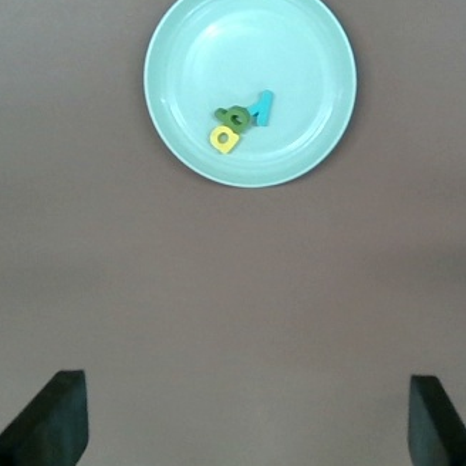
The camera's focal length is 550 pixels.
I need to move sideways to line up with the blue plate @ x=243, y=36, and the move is 0.029 metres left.
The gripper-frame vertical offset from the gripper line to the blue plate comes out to 0.160 metres up.
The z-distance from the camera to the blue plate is 0.522 metres.
